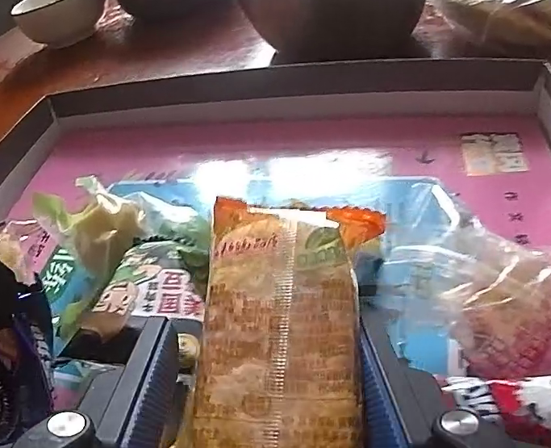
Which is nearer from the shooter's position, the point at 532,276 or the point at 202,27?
the point at 532,276

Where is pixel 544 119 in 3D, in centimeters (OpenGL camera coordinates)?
(13.8, 5.2, -22.4)

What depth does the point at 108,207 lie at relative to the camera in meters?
0.19

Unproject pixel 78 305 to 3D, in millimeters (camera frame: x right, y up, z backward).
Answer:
(-69, -29, -164)

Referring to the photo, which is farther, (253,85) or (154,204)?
(253,85)

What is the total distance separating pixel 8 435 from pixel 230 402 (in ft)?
0.29

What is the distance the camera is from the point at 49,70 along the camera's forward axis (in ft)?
1.44

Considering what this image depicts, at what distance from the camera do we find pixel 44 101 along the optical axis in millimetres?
289

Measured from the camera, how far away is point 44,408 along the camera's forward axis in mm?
139

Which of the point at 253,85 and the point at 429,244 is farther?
the point at 253,85

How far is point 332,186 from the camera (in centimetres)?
22.3

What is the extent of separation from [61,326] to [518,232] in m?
0.18

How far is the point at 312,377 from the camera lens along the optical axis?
0.10 meters

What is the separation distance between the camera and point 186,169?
251mm

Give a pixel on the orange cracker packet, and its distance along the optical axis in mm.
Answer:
(273, 363), 106 mm

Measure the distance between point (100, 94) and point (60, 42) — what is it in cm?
25.1

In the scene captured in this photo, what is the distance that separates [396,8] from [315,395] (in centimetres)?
25.8

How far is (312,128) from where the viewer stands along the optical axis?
258 millimetres
